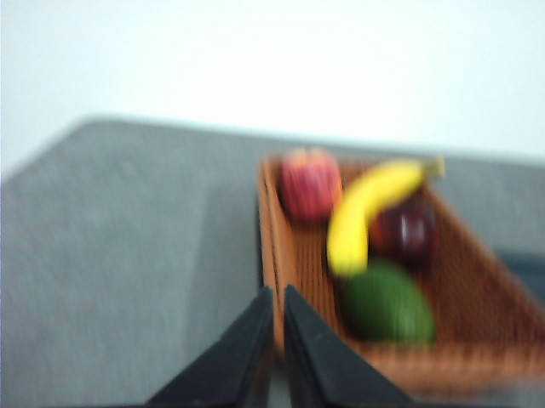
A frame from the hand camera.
Determine the left-right offset of the avocado from the fingertips.
A: 8.1 cm right
B: 8.1 cm left
Answer: A
Is the avocado higher or lower than the gripper's aim point in the wrist camera, and by what distance?
A: 10.1 cm down
B: 10.1 cm up
Answer: A
Along the line the hand is pointing, how far ahead of the fingertips does the brown wicker basket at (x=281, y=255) lie?
A: 8.7 cm
B: 12.3 cm
C: 17.3 cm
D: 6.2 cm
Answer: C
